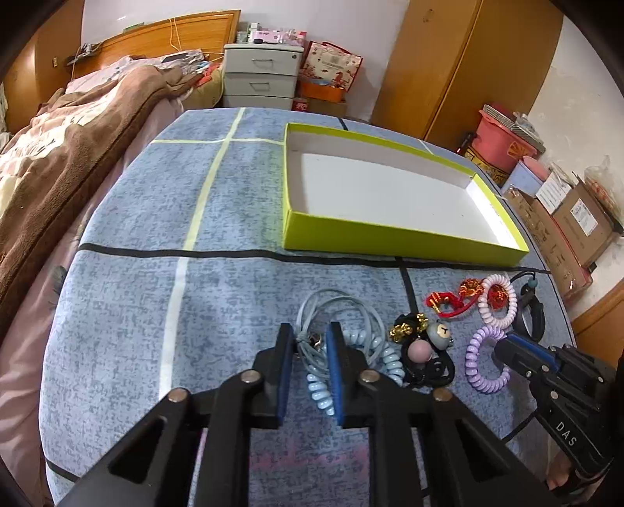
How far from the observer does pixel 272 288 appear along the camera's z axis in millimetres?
142

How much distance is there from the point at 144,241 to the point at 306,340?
0.426 ft

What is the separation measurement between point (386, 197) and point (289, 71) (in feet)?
3.761

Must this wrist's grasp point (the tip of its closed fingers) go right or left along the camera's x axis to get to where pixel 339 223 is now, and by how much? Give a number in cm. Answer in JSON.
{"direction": "right", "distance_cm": 1.9}

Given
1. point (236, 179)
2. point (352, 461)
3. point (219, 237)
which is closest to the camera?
point (352, 461)

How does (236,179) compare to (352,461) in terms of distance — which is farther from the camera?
(236,179)

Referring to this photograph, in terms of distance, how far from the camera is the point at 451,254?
177mm

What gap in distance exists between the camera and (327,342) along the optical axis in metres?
0.109

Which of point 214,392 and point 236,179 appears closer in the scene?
point 214,392

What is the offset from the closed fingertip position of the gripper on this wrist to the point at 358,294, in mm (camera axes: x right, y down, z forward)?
(33, -18, 22)

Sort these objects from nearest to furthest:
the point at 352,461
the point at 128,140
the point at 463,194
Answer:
the point at 352,461
the point at 463,194
the point at 128,140

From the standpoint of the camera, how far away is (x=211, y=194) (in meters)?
0.180

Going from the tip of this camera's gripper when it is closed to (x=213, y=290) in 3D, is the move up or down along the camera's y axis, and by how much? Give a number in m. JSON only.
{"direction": "up", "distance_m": 0.022}

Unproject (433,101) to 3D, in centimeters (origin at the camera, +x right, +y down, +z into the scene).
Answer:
(56.0, -74.4, 77.1)

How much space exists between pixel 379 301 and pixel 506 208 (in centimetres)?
36.0

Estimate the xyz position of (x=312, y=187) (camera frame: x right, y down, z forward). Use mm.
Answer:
(4, -73, 207)

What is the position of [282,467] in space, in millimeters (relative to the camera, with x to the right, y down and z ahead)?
(-12, 96, 86)

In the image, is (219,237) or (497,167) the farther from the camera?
(497,167)

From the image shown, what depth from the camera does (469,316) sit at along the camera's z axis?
0.159 m

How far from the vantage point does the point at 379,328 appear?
0.138m

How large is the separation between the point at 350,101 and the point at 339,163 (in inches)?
64.67

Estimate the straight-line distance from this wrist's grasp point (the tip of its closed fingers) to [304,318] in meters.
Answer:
0.008

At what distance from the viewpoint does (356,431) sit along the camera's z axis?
0.103 m

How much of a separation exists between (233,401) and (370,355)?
0.088 metres

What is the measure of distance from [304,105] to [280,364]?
59.68 inches

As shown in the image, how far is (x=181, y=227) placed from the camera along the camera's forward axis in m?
0.155

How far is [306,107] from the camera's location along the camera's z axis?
1221mm
